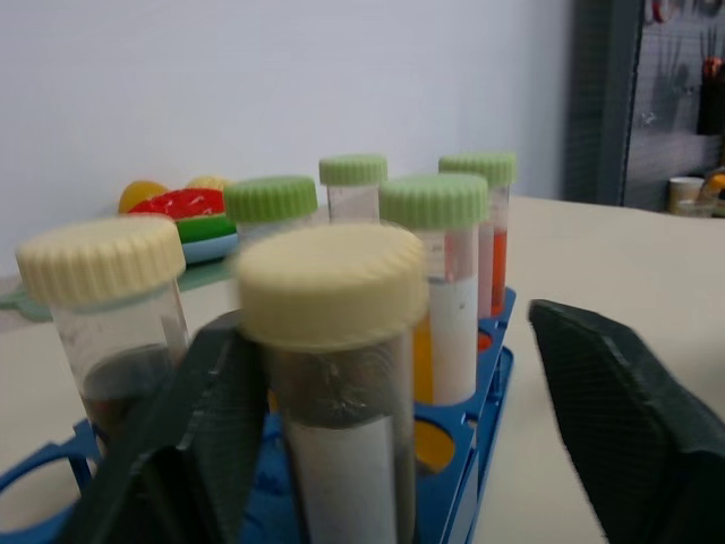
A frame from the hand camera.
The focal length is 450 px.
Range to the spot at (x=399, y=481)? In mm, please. Somewhere near 89 millimetres.
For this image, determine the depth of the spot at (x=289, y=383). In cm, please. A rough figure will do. Maybe 8 centimetres.
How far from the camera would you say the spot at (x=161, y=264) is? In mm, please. Maybe 109 millimetres.
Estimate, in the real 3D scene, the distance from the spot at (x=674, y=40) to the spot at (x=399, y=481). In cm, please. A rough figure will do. Roughly 140 centimetres in a straight line.
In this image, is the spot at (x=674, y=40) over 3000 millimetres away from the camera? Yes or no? no
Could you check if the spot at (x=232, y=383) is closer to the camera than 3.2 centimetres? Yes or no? no
